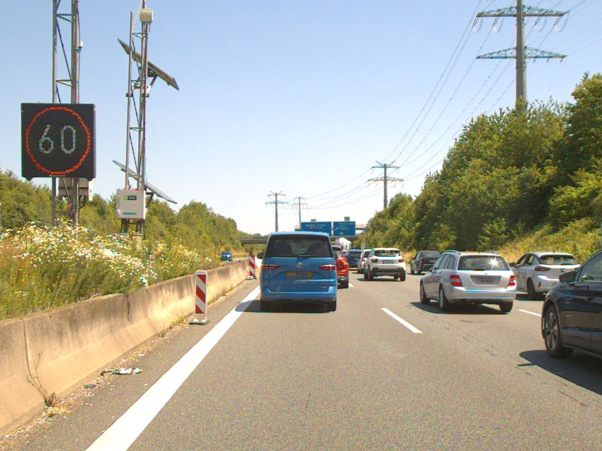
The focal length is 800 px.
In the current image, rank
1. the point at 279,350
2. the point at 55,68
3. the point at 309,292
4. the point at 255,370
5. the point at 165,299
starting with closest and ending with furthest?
the point at 255,370
the point at 279,350
the point at 55,68
the point at 165,299
the point at 309,292

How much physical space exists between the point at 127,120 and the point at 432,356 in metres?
9.46

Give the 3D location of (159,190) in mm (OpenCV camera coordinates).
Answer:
(-3365, -805, 19083)

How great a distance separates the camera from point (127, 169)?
58.8 feet

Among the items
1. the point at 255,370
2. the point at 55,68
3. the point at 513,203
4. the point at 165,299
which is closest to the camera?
the point at 255,370

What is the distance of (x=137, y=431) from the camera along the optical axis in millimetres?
6542

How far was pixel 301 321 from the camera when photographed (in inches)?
650

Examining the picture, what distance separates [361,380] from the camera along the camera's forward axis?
9.10 meters

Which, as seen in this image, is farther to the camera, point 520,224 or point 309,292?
point 520,224

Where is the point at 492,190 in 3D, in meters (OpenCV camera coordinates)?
(16.76, -2.95, 69.42)

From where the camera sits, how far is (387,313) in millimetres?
18500

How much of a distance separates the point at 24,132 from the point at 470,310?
1164 centimetres

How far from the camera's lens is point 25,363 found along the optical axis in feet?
23.9

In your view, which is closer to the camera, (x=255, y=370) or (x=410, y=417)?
(x=410, y=417)

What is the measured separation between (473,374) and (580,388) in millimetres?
1250

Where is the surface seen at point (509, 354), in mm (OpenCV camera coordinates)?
(3034, 1789, 11452)

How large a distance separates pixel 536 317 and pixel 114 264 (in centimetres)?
1044

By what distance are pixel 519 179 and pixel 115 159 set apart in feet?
175

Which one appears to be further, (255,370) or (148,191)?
(148,191)

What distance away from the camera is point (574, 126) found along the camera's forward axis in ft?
196

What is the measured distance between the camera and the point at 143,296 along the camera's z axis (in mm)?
13029

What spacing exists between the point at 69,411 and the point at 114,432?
99cm

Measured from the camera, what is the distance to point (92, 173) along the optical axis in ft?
41.3
